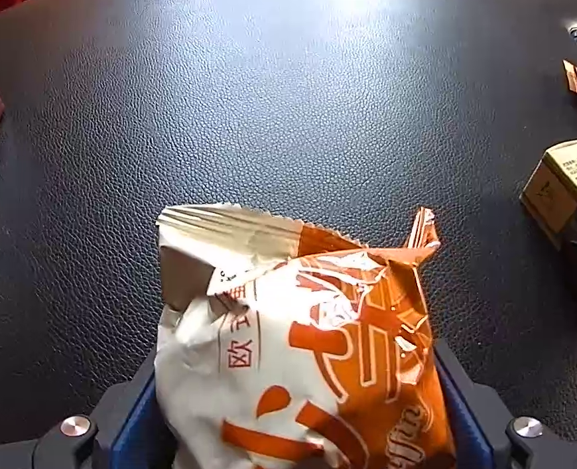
**Question:** How far into the scene is the surface at (327, 314), counting from the camera?
**Answer:** 7.5 centimeters, roughly.

**Question:** How far from the surface at (330, 9) is the surface at (475, 68)?
**Answer:** Roughly 11.2 centimeters in a straight line.

**Question:** Please compute the straight-line distance between the surface at (462, 412) and the surface at (417, 101).
**Answer:** I get 17.1 centimeters.

**Question:** quick q: the surface at (417, 101) farther from cam than the surface at (462, 412)? Answer yes or no.
**Answer:** yes

**Question:** What distance is the surface at (330, 9) from the camera at?
**Answer:** The camera is 26.3 centimeters from the surface at (330, 9).

**Question:** The surface at (192, 403) or the surface at (298, 162), farther from camera?
**Answer:** That's the surface at (298, 162).

**Question:** Does the gap between the lens and the surface at (475, 68) exceed 9.6 centimeters? Answer yes or no.
**Answer:** yes

